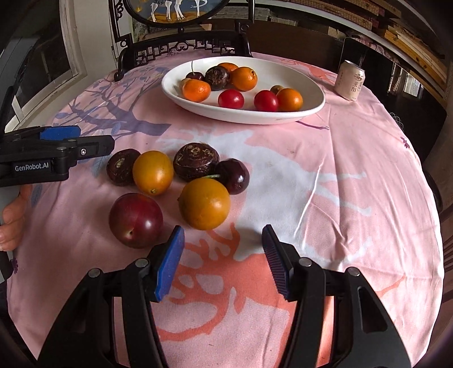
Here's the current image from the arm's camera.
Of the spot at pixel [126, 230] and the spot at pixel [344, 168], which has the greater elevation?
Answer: spot at pixel [126, 230]
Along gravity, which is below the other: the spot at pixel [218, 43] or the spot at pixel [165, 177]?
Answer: spot at pixel [165, 177]
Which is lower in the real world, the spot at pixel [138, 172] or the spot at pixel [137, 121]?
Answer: spot at pixel [137, 121]
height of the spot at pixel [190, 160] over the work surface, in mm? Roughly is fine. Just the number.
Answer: 19
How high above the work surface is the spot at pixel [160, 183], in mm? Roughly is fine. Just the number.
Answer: 19
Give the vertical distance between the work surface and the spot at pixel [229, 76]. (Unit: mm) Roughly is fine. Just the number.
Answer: 29
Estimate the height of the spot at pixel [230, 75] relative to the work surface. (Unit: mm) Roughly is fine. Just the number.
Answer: 30
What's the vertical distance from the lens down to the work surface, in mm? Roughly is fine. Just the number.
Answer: 124
